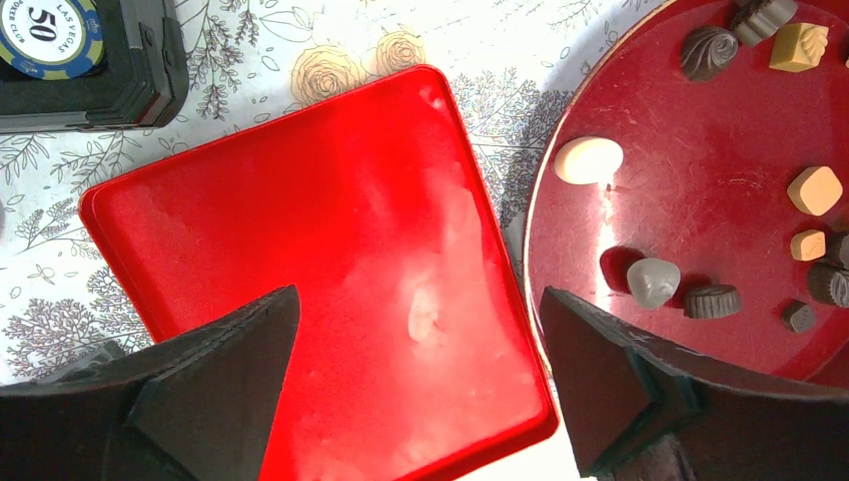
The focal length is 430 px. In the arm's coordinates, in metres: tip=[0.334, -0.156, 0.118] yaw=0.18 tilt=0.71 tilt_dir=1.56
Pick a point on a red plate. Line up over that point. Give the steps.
Red plate: at (328, 202)
Where the gripper would land: (393, 245)
Offset right in the picture ≈ -0.036 m
Offset up in the picture ≈ 0.025 m
Picture right, in the arm's axes = (cos(yaw), sin(yaw)) = (cos(0.18), sin(0.18)) = (0.984, 0.179)
Picture up, in the arm's axes = (-sin(yaw), cos(yaw)) = (-0.179, 0.984)
Move = offset right × picture right + offset up × picture up = -0.036 × (0.984, 0.179) + 0.025 × (-0.179, 0.984) = (-0.040, 0.018) m
Target = tip + move = (0.334, -0.156) + (-0.040, 0.018) = (0.294, -0.138) m
Distance to move = √((-0.040)² + 0.018²) = 0.044 m
Lined up before moving (within 0.02 m)? 0.044 ≥ 0.02, so no
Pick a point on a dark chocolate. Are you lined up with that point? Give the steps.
Dark chocolate: at (709, 50)
Where the gripper would land: (393, 245)
Offset right in the picture ≈ 0.174 m
Offset up in the picture ≈ 0.109 m
Picture right, in the arm's axes = (cos(yaw), sin(yaw)) = (cos(0.18), sin(0.18)) = (0.984, 0.179)
Picture up, in the arm's axes = (-sin(yaw), cos(yaw)) = (-0.179, 0.984)
Move = offset right × picture right + offset up × picture up = 0.174 × (0.984, 0.179) + 0.109 × (-0.179, 0.984) = (0.152, 0.138) m
Target = tip + move = (0.334, -0.156) + (0.152, 0.138) = (0.486, -0.018) m
Distance to move = √(0.152² + 0.138²) = 0.205 m
Lined up (within 0.02 m)? 0.205 ≥ 0.02, so no
